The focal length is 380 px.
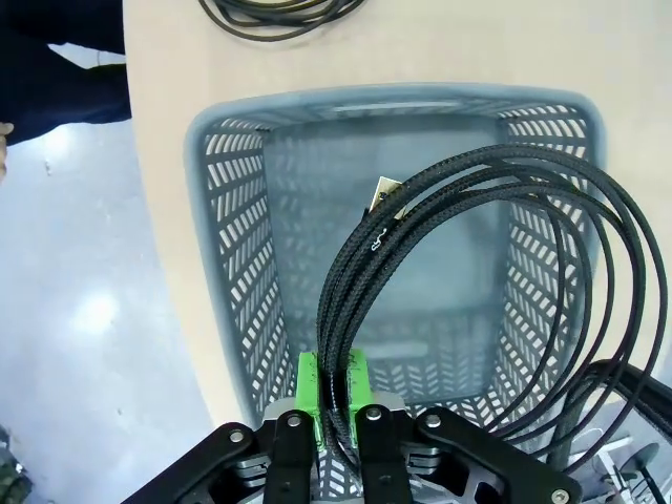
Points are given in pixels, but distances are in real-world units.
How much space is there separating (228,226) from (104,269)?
1301 mm

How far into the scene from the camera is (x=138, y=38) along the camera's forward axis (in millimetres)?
245

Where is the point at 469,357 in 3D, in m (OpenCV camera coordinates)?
(0.125, 0.085, 0.354)

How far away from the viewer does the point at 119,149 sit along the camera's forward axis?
1.060 meters

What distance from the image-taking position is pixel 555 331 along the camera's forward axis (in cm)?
22.6

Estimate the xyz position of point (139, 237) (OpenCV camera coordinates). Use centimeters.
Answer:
(-70.6, -11.7, 118.1)

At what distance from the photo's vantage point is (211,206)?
191 millimetres

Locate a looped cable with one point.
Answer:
(473, 236)

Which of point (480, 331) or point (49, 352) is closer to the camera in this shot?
point (480, 331)

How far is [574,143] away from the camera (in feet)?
0.607

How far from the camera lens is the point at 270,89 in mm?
269

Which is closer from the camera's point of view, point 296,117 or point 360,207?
point 296,117

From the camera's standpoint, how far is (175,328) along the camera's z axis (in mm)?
1313

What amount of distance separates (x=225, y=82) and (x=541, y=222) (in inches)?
10.32

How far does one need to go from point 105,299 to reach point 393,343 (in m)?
1.336

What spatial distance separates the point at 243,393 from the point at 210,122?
6.43 inches

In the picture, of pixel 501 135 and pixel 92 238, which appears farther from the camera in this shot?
pixel 92 238

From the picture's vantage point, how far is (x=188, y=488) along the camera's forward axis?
0.260ft
